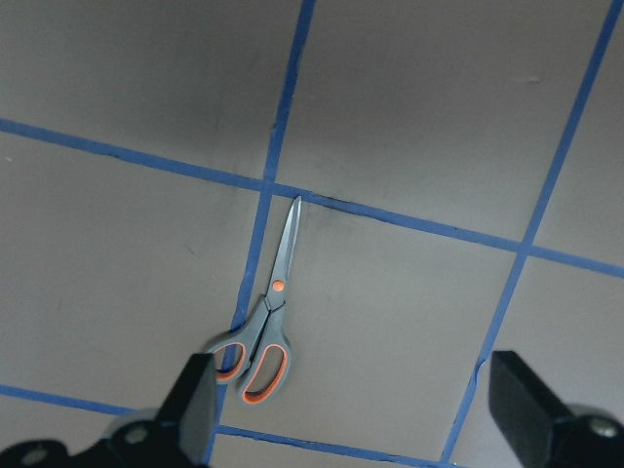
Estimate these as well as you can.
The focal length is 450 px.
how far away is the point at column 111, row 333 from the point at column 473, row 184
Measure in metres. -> 0.343
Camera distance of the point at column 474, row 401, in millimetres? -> 435
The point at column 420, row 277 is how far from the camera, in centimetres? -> 40.3
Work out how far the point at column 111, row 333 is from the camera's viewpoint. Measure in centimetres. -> 39.9
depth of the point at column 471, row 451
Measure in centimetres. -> 44.9
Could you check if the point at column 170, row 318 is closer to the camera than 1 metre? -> yes
